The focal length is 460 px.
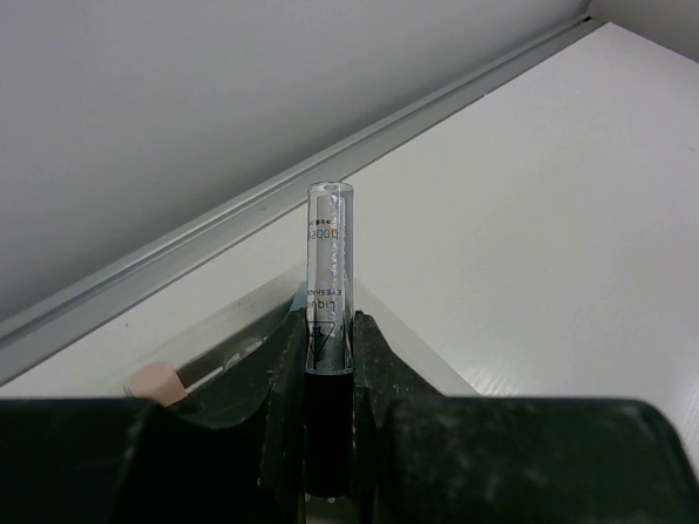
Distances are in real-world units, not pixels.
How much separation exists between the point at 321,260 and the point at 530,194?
1.174 ft

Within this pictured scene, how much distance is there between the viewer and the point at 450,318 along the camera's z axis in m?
0.33

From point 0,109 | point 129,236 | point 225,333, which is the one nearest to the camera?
point 225,333

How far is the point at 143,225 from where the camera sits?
35.0 cm

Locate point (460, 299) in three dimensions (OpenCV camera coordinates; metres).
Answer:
(0.083, 0.028, 0.342)

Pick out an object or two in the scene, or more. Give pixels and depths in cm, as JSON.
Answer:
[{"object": "tan stick", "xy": [156, 382], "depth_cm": 13.8}, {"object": "short tube", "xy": [330, 256], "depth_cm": 13.2}]

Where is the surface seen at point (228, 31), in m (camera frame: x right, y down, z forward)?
(-0.082, -0.156, 0.310)

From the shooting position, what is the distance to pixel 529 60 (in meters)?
0.64

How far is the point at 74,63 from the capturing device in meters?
0.25

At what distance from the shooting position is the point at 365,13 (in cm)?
40.1

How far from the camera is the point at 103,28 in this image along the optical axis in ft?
0.83

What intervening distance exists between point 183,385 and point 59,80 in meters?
0.20

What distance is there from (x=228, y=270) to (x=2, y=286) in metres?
0.14

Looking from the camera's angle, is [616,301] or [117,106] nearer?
[117,106]

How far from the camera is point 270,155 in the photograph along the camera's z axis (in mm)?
414

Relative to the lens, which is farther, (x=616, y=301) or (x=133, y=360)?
(x=616, y=301)

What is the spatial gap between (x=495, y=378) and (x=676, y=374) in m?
0.14

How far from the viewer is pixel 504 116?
0.52m
